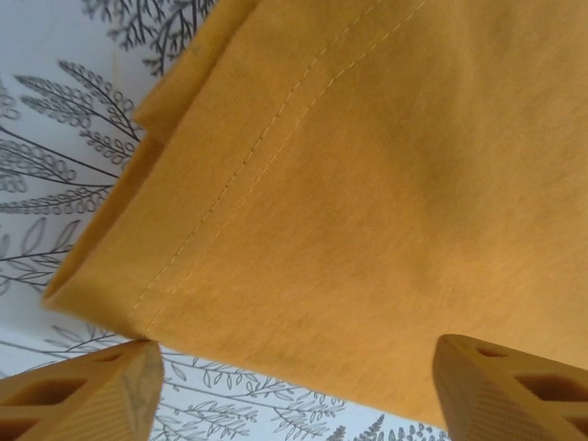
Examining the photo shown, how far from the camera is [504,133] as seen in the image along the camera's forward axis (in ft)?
0.327

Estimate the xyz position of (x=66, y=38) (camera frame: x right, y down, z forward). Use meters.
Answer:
(-0.040, -0.033, 0.064)

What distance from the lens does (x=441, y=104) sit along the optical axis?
88 millimetres

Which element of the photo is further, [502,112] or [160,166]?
[502,112]

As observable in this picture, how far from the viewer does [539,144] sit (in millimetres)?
105

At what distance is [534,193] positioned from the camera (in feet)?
0.372

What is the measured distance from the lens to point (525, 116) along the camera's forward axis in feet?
0.323

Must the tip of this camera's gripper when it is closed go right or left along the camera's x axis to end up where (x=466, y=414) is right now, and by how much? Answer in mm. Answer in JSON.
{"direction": "right", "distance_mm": 34}

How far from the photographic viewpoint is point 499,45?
3.40 inches

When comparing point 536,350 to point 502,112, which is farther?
point 536,350

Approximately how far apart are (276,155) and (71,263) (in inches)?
2.08

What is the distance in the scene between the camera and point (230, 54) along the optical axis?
6.9 cm

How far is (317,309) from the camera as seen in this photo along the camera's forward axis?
0.358ft

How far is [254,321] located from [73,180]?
0.193ft

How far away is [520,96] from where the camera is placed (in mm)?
95

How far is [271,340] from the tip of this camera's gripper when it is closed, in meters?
0.017

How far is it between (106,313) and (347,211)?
0.066 m

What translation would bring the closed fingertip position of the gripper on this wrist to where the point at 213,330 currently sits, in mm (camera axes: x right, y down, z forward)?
(-23, -4, 7)

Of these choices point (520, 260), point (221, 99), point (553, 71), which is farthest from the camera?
point (520, 260)

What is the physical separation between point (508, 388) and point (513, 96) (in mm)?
72

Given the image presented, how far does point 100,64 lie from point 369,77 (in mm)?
55

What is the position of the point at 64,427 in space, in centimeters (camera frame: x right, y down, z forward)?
(-3.5, 3.2, 5.6)

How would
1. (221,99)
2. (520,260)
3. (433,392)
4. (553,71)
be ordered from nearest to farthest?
(221,99) → (553,71) → (520,260) → (433,392)

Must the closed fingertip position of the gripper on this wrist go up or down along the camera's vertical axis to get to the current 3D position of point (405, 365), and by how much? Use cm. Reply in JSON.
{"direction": "down", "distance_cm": 2.0}

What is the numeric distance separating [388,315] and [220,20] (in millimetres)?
98

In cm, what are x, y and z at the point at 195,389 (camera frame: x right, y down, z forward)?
(-3.1, 5.5, 11.7)

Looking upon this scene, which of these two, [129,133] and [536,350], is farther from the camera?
[536,350]
